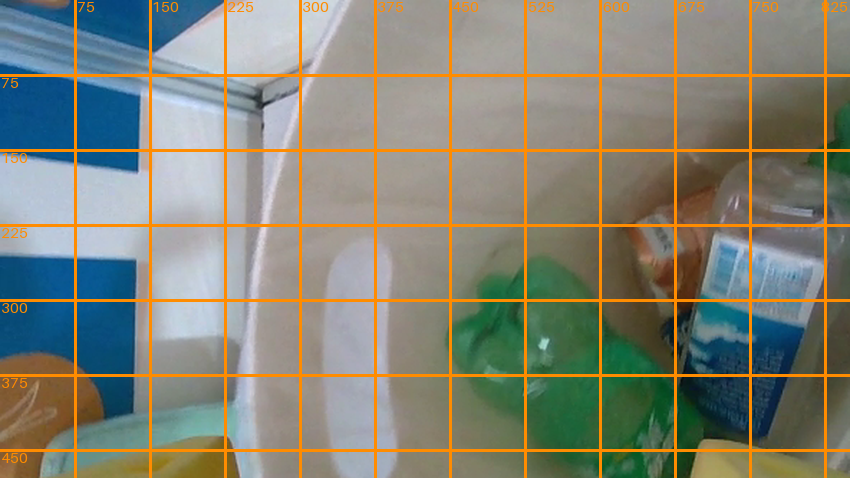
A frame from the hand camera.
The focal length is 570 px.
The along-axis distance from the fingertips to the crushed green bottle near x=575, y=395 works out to 10.2 centimetres.
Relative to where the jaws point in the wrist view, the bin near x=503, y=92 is 3.7 centimetres up.
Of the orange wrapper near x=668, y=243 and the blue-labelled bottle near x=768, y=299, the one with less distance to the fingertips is the blue-labelled bottle.
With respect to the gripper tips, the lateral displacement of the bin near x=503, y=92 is 1.3 centimetres to the right.
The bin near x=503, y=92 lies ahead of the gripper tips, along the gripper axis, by 13.3 centimetres.
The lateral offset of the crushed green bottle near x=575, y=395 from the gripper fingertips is 4.3 centimetres to the right.
